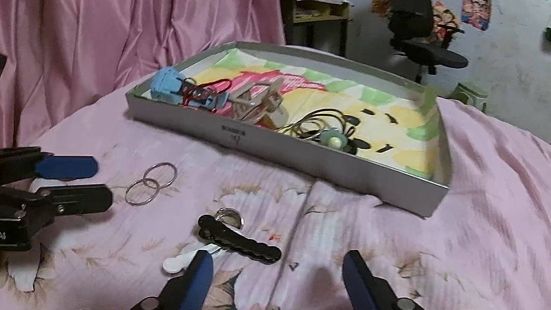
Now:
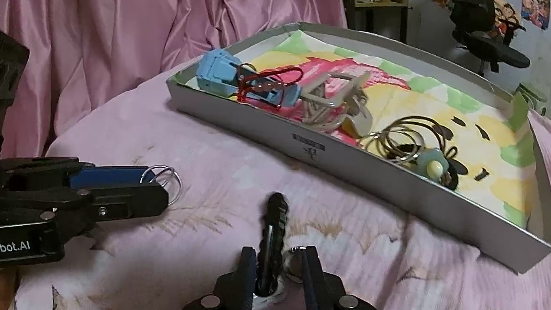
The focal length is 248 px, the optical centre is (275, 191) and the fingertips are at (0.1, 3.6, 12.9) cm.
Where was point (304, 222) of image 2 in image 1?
[233, 186]
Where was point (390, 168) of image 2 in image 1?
[295, 142]
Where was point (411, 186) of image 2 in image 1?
[313, 154]
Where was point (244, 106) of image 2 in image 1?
[186, 109]
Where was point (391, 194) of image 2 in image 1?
[299, 163]
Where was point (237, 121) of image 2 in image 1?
[181, 122]
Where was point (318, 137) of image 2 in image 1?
[240, 125]
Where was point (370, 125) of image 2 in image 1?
[286, 119]
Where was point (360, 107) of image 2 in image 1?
[276, 106]
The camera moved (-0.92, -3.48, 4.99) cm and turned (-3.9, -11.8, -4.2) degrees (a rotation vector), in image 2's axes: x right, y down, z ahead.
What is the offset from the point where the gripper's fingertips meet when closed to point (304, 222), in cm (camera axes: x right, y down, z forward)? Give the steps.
Same point in image 1: (233, 186)
Lens distortion: small
Without the rotation = (233, 186) rotated by (3.9, 11.8, 4.2) degrees = (285, 168)
Disparity in y = 168 - 222 = -54 px
Pixels from centre = 168 - 191 = -23 px
Depth = (focal length × move down - pixels from centre × move ahead) / disparity = (248 × (-3.48) - (-23) × 4.99) / (-54) = (-863.04 - (-114.77)) / (-54) = -748.27 / (-54) = 13.9 cm
Right of the camera = (x - centre x) × depth / focal length = (304 - 275) × 13.9 / 248 = 1.6 cm
Down from the camera = (y - centre y) × depth / focal length = (222 - 191) × 13.9 / 248 = 1.7 cm
Offset = (right, down, depth) - fingertips = (1.6, 1.7, 13.9) - (0.1, 3.6, 12.9) = (1.5, -1.9, 1.0) cm
If I closed now, would that point be between the fingertips? maybe
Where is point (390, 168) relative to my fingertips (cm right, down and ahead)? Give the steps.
Same point in image 1: (295, 142)
Lens distortion: small
Without the rotation = (295, 142) rotated by (3.9, 11.8, 4.2) degrees = (353, 125)
Disparity in y = 125 - 168 = -43 px
Pixels from centre = 125 - 191 = -66 px
Depth = (focal length × move down - pixels from centre × move ahead) / disparity = (248 × (-3.48) - (-66) × 4.99) / (-43) = (-863.04 - (-329.34)) / (-43) = -533.7 / (-43) = 12.4 cm
Right of the camera ≈ 6.2 cm
Down from the camera ≈ -1.2 cm
Offset = (right, down, depth) - fingertips = (6.2, -1.2, 12.4) - (0.1, 3.6, 12.9) = (6.1, -4.8, -0.5) cm
If I closed now, would that point be between the fingertips? no
